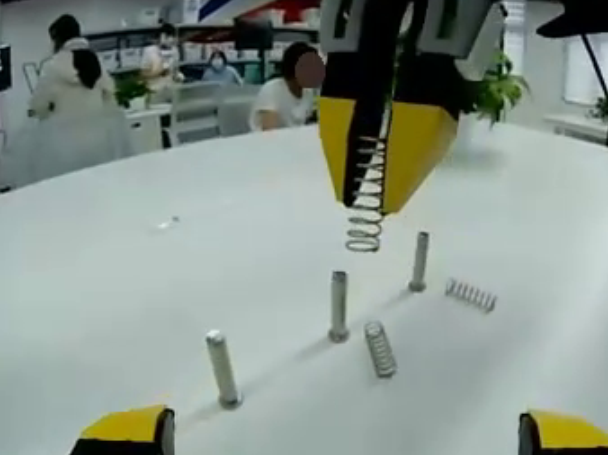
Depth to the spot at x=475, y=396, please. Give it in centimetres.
roughly 22.4 centimetres
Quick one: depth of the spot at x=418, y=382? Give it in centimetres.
roughly 24.5 centimetres
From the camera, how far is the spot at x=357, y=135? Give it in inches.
roughly 6.3 inches
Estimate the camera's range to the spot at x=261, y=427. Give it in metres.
roughly 0.216 metres
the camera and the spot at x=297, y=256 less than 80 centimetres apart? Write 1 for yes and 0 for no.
1
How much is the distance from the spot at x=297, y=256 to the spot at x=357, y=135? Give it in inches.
roughly 11.3 inches
